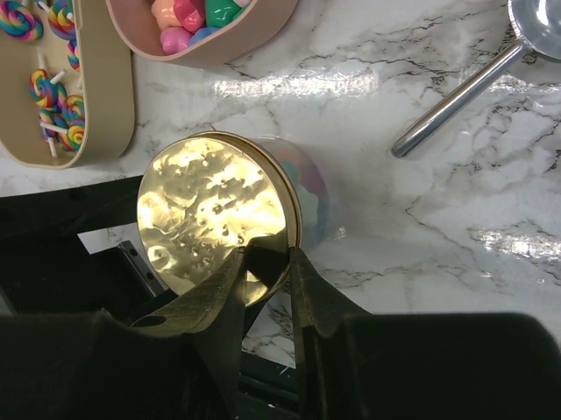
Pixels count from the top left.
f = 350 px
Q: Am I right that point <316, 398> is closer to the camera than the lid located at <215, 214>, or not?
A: Yes.
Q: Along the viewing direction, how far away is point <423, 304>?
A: The camera is 19.0 cm from point <423, 304>.
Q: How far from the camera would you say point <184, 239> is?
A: Somewhere near 15.9 cm.
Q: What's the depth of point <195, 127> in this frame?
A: 22.7 cm from the camera.
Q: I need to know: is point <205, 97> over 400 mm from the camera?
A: No.
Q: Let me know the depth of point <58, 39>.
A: Estimated at 25.3 cm.
